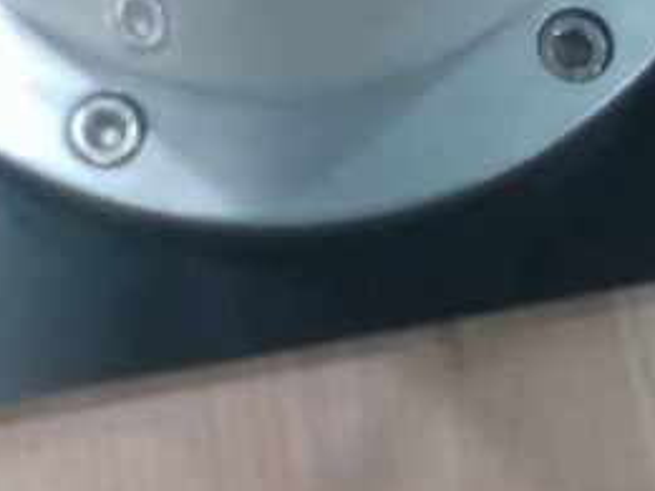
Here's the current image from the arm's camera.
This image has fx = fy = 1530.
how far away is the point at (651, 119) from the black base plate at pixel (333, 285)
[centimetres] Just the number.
4.2
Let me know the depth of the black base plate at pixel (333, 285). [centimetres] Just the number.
16.6
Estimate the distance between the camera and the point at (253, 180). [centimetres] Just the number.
16.7
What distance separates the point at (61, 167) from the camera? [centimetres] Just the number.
16.9
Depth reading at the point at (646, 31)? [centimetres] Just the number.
16.8
